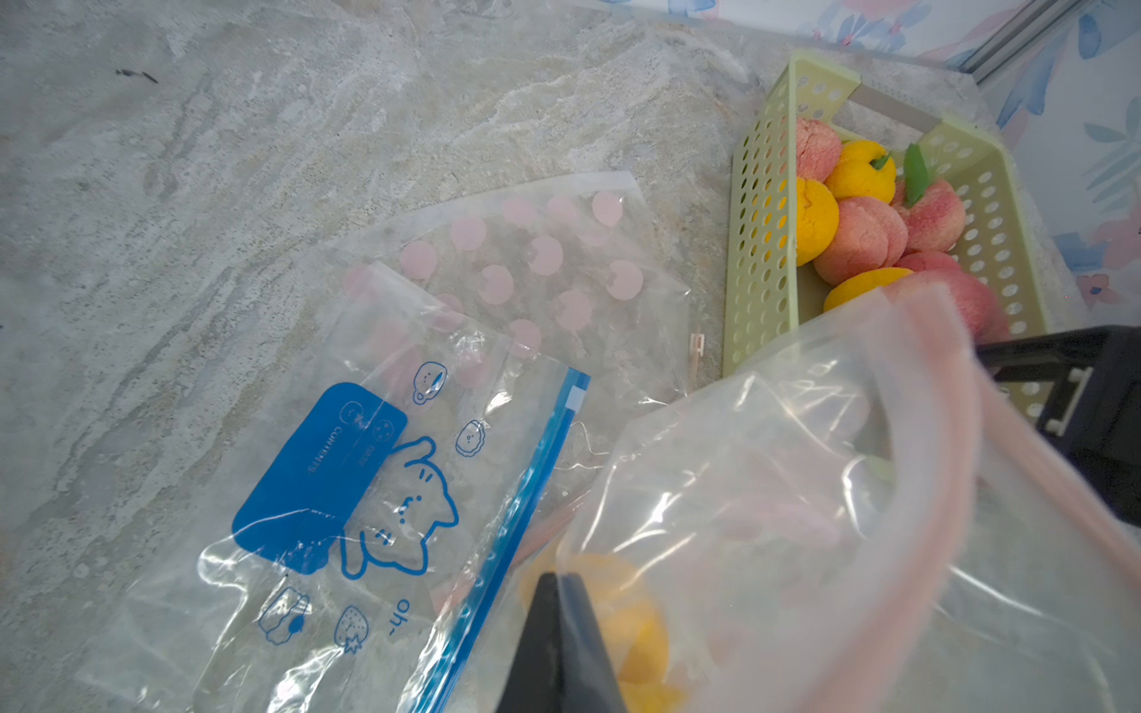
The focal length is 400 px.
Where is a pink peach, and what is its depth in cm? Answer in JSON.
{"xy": [869, 241], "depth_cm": 31.0}
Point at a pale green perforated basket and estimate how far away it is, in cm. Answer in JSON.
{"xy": [774, 295], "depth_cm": 25.6}
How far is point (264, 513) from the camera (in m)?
0.20
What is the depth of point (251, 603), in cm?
20.0
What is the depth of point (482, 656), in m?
0.22
